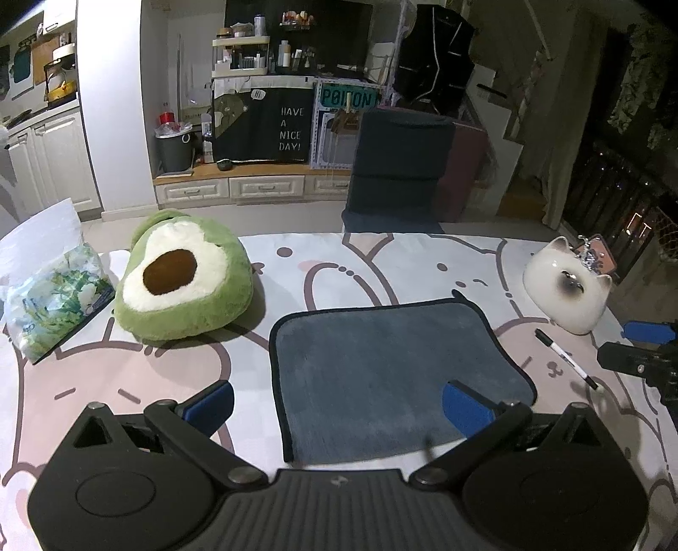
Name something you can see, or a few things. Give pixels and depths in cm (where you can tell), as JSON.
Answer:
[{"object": "marker pen", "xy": [563, 356], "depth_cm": 40.5}, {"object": "white cat figurine", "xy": [568, 288], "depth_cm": 42.1}, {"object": "green avocado plush", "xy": [182, 284], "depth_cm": 30.5}, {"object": "dark chair", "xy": [398, 170], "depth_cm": 108.4}, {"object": "plastic bag", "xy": [50, 297]}, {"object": "grey-blue towel", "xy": [381, 373], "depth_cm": 34.8}]

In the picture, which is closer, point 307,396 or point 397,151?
point 307,396

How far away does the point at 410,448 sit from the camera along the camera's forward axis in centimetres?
29.4

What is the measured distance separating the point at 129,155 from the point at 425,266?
1.93 meters

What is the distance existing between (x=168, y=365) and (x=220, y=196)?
181.2 centimetres

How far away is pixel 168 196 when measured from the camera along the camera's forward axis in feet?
5.75

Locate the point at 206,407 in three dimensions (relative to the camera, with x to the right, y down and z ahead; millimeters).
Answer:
(-50, 37, 108)

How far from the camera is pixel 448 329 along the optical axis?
40.6cm

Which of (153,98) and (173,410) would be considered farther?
(153,98)

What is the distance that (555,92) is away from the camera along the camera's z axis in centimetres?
184.7

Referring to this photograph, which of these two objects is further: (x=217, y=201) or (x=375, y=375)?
(x=217, y=201)

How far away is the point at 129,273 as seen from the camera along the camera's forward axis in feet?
1.03

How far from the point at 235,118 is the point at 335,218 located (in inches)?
35.61

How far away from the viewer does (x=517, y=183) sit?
97.02 inches

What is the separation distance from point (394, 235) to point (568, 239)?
2.74m

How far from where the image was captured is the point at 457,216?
6.953 feet

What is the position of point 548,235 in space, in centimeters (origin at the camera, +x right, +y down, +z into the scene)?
(189.3, -67.1, 233.4)

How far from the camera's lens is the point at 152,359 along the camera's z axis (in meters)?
0.33
